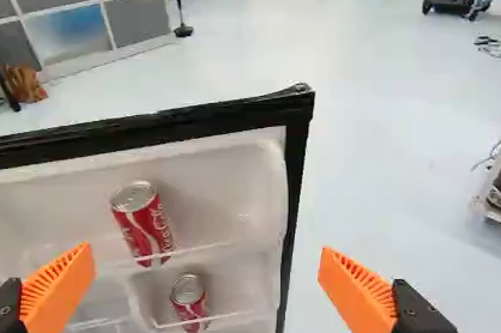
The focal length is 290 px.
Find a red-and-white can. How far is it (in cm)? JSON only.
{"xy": [138, 209], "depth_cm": 31.0}
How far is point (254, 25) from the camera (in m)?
4.169
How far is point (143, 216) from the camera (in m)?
0.315
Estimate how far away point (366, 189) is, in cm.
135.4
